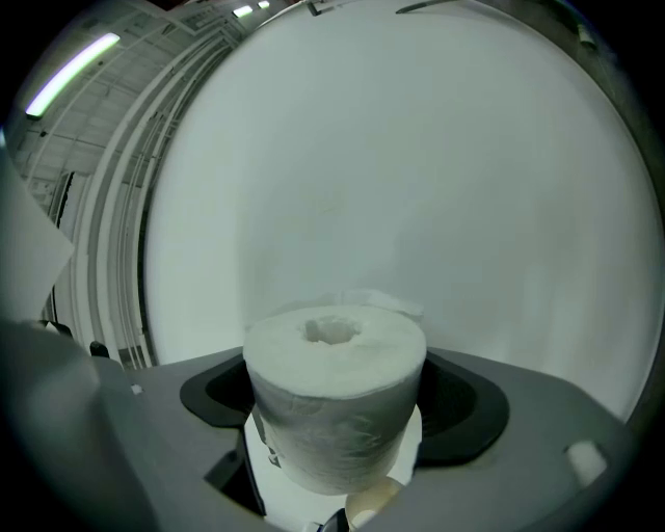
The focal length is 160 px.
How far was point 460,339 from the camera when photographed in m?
0.12

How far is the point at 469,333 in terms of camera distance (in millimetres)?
121

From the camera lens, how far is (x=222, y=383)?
0.05 meters

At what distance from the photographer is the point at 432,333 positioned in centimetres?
13.3
